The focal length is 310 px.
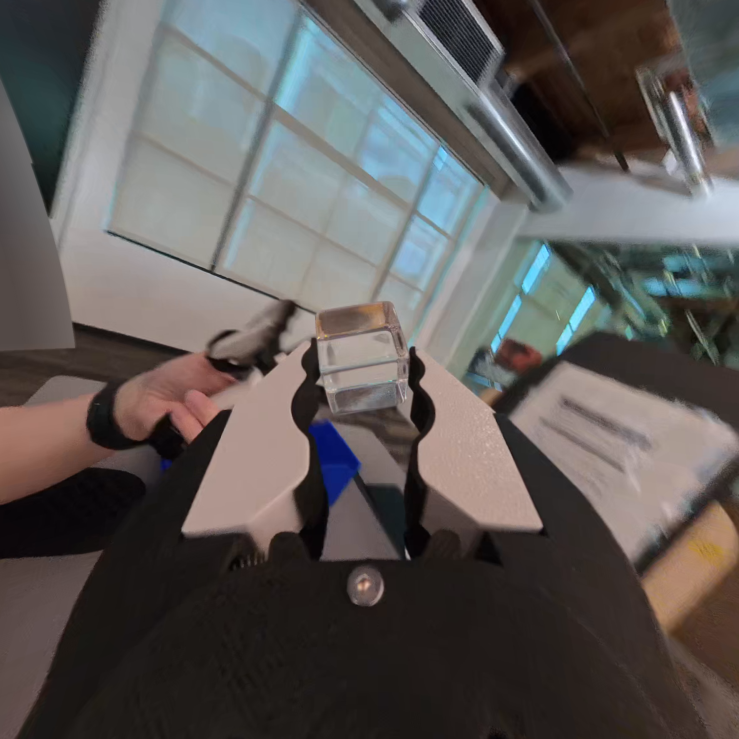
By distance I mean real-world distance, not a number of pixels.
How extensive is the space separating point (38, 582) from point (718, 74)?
280.5 centimetres

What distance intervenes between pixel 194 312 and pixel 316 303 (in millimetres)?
1085

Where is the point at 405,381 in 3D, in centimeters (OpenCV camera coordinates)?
(1.6, 0.5, 13.8)

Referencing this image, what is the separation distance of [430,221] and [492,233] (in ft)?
2.432

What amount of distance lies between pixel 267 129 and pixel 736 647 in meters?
4.467

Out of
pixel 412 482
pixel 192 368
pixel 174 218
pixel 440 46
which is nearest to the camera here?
pixel 412 482

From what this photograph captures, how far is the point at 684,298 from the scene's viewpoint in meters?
4.248

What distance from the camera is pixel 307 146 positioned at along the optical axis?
2591 mm

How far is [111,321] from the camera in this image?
238.4 centimetres

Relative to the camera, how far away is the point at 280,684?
4.1 cm

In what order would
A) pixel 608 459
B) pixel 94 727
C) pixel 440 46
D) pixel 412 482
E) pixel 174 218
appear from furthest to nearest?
pixel 174 218, pixel 440 46, pixel 608 459, pixel 412 482, pixel 94 727

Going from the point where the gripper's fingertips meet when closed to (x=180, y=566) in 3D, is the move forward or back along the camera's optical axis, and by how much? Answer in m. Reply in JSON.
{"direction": "back", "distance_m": 0.097}

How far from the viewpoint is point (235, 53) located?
2.189 metres

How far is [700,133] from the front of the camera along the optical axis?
1.988 meters

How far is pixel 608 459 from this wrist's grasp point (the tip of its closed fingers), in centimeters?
42.0

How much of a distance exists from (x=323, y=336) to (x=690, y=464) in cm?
46.0

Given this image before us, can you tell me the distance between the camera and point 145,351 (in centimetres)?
244.3

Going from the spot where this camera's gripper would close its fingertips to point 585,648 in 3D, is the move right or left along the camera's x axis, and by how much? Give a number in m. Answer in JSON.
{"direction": "right", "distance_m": 0.032}

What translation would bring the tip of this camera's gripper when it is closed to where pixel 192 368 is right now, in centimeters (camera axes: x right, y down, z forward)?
(-15.5, 1.3, 12.2)

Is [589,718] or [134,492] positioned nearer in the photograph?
[589,718]

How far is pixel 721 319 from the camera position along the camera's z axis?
4.327 metres

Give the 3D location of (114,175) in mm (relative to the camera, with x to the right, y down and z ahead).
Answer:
(-1729, -1319, 2105)

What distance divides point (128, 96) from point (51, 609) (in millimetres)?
2911

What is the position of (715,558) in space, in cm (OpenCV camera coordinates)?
(34.3, 18.7, 30.7)

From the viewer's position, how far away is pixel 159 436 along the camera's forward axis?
25.2 centimetres

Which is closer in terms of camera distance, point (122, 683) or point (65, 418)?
point (122, 683)

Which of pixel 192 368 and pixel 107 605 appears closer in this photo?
pixel 107 605
